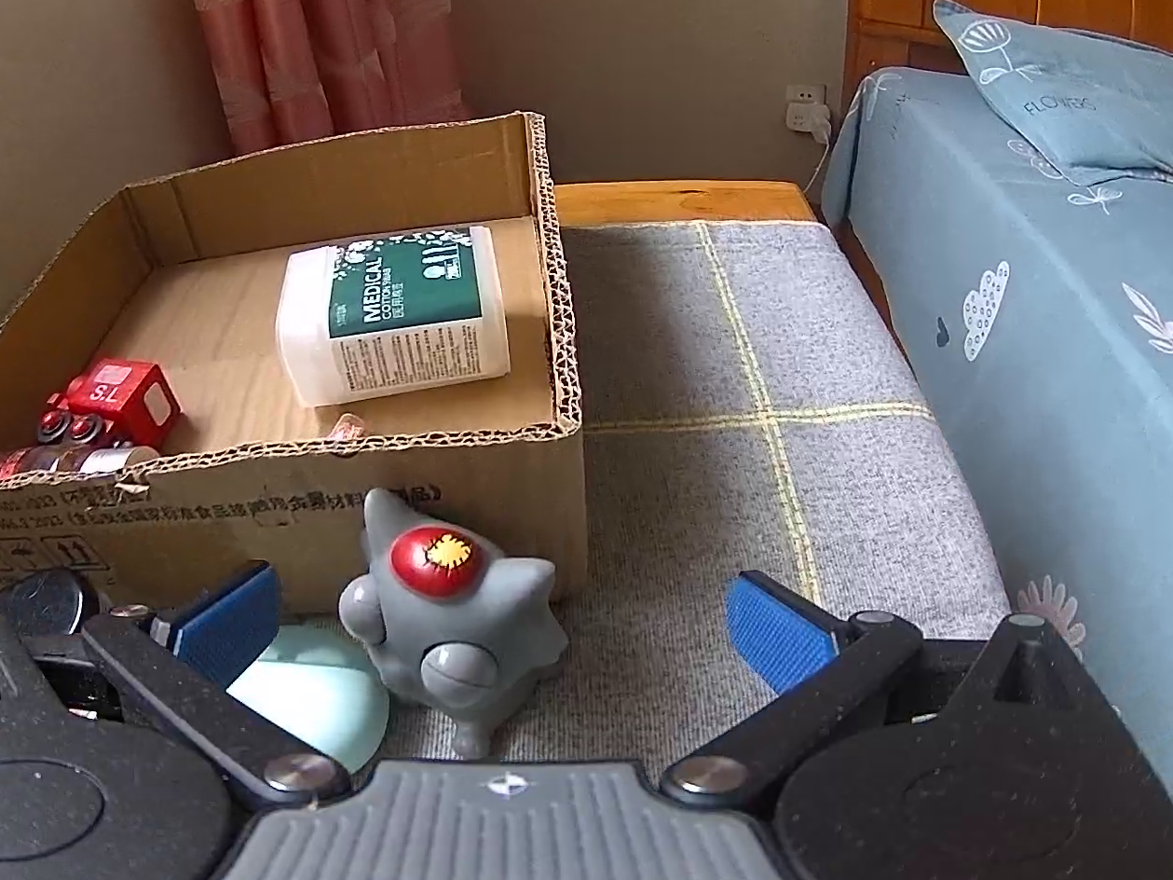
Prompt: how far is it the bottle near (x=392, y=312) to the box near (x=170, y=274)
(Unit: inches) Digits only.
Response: 8.8

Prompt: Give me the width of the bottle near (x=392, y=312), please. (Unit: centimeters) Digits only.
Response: 8.2

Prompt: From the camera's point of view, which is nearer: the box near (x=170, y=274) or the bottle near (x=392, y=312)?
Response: bottle

